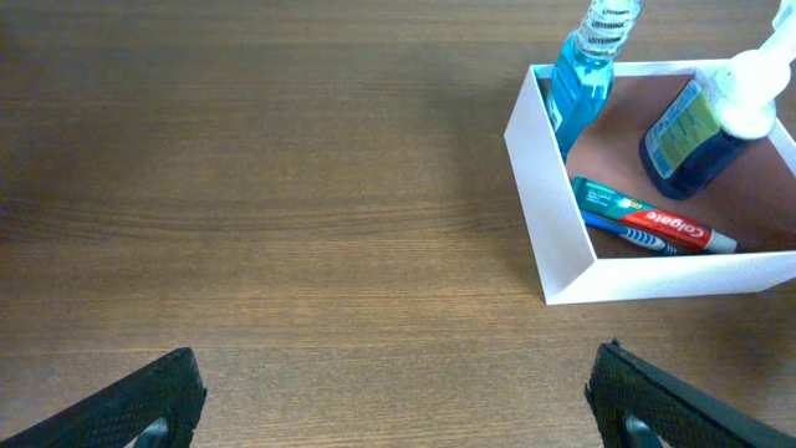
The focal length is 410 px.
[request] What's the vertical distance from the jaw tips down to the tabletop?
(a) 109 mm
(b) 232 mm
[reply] (b) 232 mm
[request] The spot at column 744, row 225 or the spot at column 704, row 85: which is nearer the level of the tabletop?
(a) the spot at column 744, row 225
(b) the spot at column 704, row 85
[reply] (a) the spot at column 744, row 225
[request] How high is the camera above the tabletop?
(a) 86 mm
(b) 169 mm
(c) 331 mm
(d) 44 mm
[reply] (c) 331 mm
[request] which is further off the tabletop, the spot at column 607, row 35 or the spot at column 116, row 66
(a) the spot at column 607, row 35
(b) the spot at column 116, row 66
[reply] (a) the spot at column 607, row 35
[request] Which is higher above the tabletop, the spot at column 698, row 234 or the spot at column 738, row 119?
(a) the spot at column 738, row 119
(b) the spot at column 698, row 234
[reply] (a) the spot at column 738, row 119
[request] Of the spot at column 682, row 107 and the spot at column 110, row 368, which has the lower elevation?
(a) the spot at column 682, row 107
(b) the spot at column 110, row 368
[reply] (b) the spot at column 110, row 368
